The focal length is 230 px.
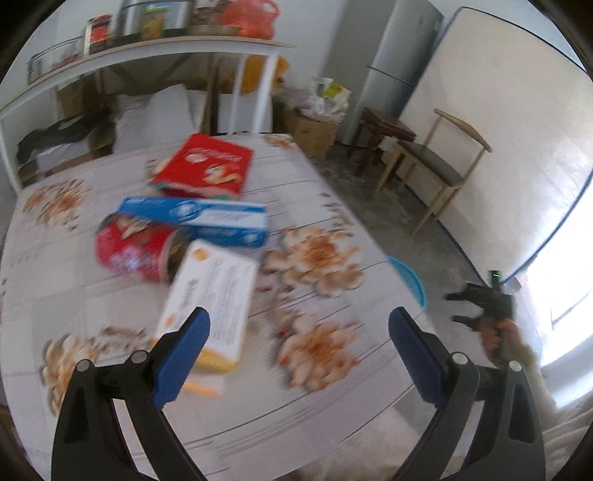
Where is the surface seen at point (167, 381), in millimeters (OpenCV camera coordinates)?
(-46, 48, 62)

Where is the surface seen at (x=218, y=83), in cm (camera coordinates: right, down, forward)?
(-56.6, -120.7, 126.6)

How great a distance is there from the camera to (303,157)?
1.592 feet

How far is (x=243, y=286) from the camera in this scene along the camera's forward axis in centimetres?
20.9

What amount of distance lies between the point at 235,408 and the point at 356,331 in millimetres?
153

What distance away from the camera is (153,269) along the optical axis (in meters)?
0.180

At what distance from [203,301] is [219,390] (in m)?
0.079

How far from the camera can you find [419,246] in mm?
1165

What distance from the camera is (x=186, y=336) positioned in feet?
0.275

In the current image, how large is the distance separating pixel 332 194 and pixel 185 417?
400 millimetres

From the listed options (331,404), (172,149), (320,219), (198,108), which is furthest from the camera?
(198,108)

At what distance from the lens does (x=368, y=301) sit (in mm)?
269

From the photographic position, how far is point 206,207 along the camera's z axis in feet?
0.855

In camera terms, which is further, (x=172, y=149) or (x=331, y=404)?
(x=172, y=149)

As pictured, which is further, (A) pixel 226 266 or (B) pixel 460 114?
(B) pixel 460 114

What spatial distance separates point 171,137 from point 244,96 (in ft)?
1.943

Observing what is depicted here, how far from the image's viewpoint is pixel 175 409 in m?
0.143
